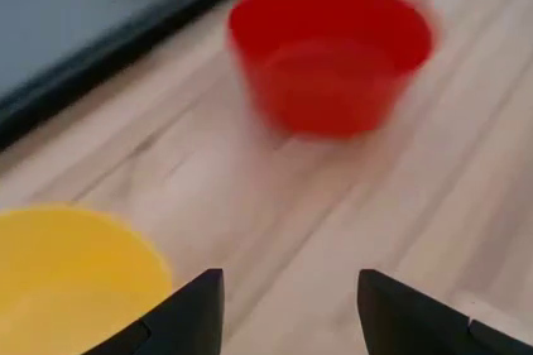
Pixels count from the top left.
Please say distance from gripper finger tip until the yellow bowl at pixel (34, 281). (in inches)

5.2 inches.

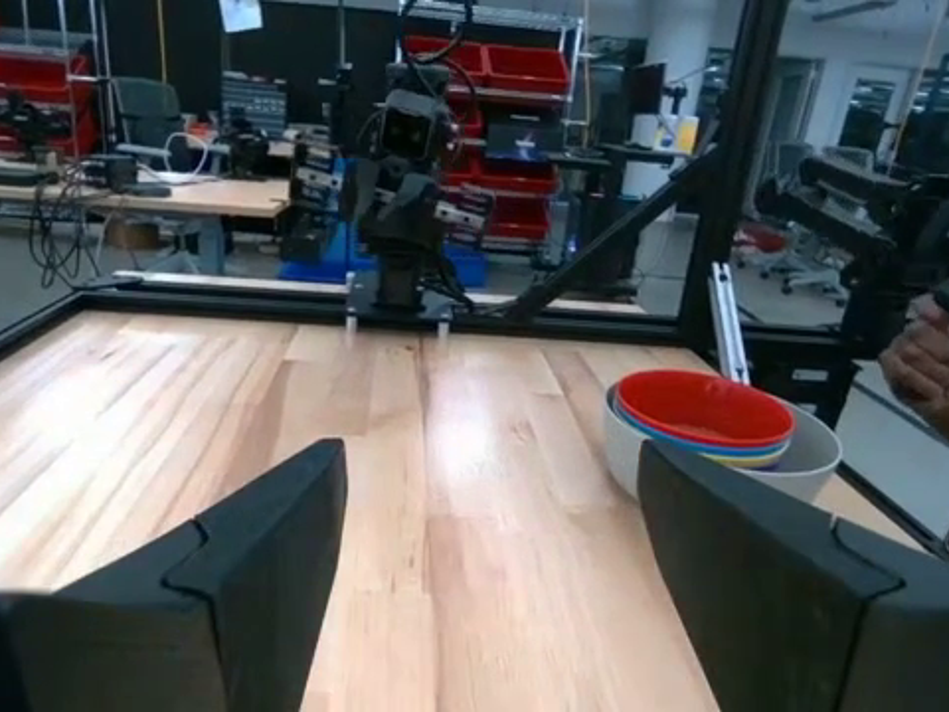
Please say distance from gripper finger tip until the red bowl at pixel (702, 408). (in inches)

17.0 inches.

